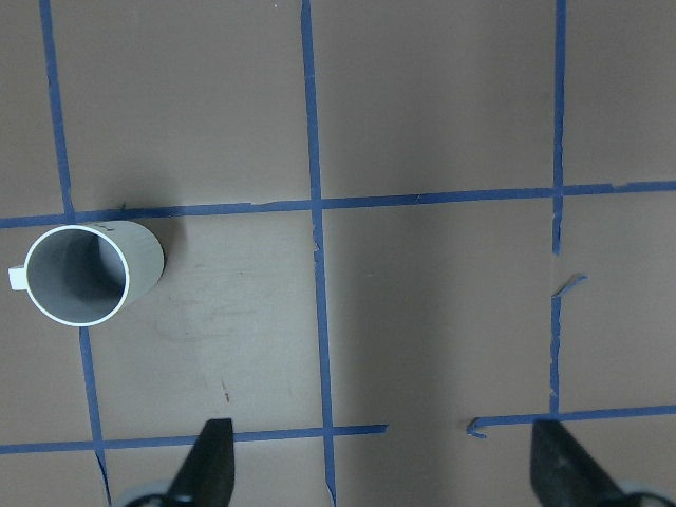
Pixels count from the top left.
Range to the spot at 431,326?
A: 416 centimetres B: 50 centimetres C: 101 centimetres D: 205 centimetres

B

What distance is the spot at 473,334 from the camera at?
A: 50 centimetres B: 29 centimetres

A

Could you estimate how far the spot at 577,288 is from the camera?
A: 173 centimetres B: 27 centimetres C: 50 centimetres D: 93 centimetres

C

For this image, determine the depth of the spot at 228,153.
A: 5 centimetres B: 23 centimetres C: 11 centimetres D: 47 centimetres

D

How far back from the lens is the spot at 69,477?
A: 27 centimetres B: 51 centimetres C: 14 centimetres

B

How far does the spot at 244,318 lie from the point of view of this shot?
A: 32 centimetres B: 49 centimetres

B

distance camera the spot at 123,184
A: 96 centimetres B: 47 centimetres C: 23 centimetres

B

